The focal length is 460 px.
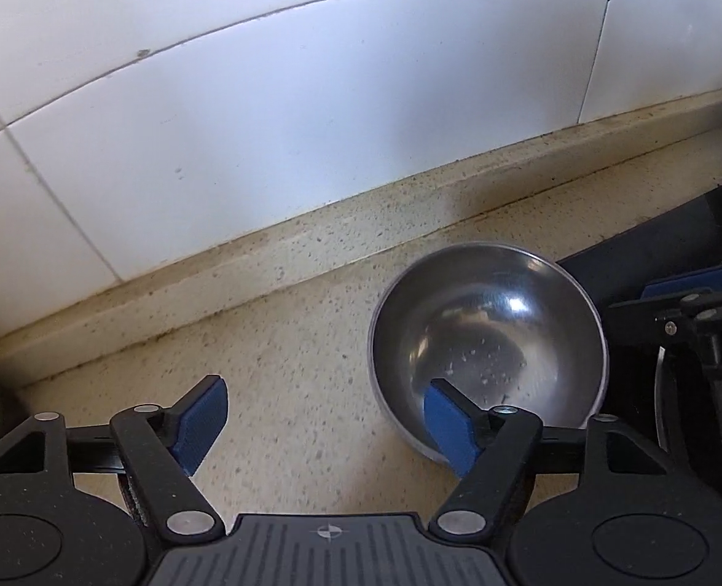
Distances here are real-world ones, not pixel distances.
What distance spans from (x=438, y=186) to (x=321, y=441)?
169 mm

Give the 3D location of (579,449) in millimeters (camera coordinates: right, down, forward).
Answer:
(47, 34, 87)

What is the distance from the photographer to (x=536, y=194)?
0.330 metres

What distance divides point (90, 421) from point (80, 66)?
216mm

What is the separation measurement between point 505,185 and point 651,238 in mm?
124

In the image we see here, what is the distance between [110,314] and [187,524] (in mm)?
229

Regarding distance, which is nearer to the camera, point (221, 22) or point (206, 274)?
point (221, 22)

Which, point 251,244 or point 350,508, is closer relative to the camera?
point 350,508

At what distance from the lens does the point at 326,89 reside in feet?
0.695

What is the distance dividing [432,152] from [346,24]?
108mm

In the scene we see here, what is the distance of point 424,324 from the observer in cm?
23.5

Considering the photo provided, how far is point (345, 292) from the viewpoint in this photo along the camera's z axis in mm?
292

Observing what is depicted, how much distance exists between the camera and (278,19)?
0.172 metres

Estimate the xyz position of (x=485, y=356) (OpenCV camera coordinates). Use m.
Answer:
(0.066, 0.033, 0.235)

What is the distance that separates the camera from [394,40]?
0.666ft

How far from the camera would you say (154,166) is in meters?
0.205

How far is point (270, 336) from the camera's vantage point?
0.279 m

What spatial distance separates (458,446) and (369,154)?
0.193m

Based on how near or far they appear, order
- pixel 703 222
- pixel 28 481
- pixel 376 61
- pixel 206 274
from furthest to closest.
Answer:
pixel 703 222, pixel 206 274, pixel 376 61, pixel 28 481

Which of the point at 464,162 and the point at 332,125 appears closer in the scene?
the point at 332,125

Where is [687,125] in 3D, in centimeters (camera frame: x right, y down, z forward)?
(32.5, -16.0, 34.7)

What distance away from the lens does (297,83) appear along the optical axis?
203 millimetres

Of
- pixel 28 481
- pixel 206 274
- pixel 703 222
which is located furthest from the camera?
pixel 703 222
